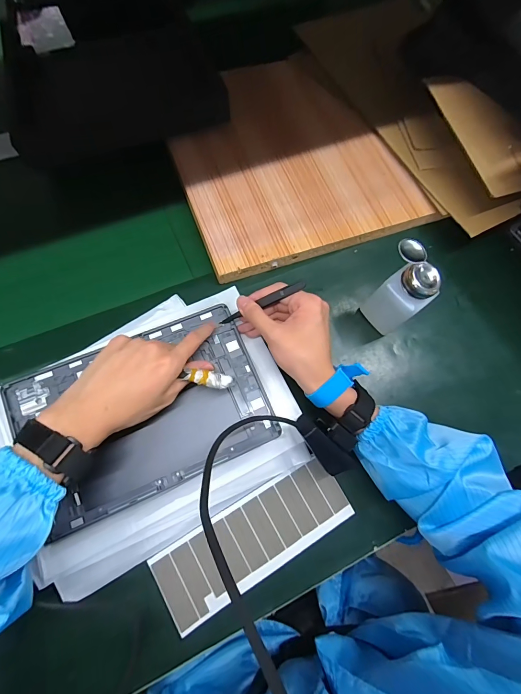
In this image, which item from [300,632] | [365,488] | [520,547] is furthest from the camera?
[300,632]

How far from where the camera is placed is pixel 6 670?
31.8 centimetres

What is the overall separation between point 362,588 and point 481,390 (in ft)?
1.032

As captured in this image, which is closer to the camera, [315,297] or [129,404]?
[129,404]

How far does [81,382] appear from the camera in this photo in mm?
289

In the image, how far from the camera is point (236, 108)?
0.521 metres

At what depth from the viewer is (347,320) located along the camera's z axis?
0.456 m

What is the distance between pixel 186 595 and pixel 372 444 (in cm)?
24.9

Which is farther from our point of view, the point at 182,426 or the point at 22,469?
the point at 182,426

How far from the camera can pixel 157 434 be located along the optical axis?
1.169 feet

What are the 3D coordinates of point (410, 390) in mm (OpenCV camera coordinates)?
(195, 57, 435)

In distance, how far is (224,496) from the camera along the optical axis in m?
0.361

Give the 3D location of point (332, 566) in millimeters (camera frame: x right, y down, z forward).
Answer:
(80, 246, 373)

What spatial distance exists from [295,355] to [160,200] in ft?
1.980

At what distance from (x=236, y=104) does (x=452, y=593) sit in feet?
2.494

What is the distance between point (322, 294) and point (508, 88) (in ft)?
1.242

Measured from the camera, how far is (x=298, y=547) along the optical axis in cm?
37.0

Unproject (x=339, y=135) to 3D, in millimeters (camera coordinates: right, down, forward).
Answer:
(124, -333, 523)

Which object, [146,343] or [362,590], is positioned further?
[362,590]

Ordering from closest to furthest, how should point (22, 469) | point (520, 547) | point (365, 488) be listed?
point (22, 469) → point (520, 547) → point (365, 488)

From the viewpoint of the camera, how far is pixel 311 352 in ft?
1.102

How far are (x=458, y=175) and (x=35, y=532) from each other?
64.3 centimetres

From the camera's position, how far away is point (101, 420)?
0.281 metres
